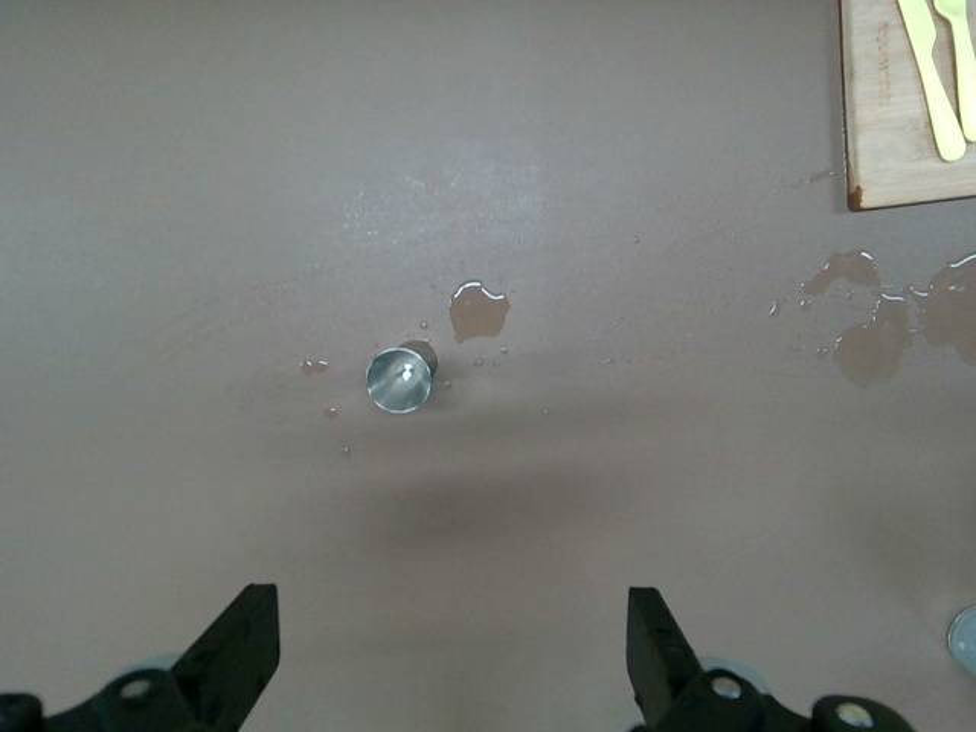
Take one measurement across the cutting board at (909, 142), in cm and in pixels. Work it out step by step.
True span ≈ 14.2 cm
Endpoints: (906, 33), (912, 204)
Apparent span = √((912 - 906)² + (204 - 33)²) = 171 px
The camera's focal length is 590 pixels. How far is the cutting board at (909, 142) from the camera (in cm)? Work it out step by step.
Distance = focal length × true span / apparent span = 590 × 14.2 / 171 = 49.0 cm
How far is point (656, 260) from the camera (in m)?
0.539
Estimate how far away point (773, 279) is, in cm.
54.4
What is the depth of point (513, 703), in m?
0.598
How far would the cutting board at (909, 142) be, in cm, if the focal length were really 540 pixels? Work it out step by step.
Distance = focal length × true span / apparent span = 540 × 14.2 / 171 = 44.8 cm
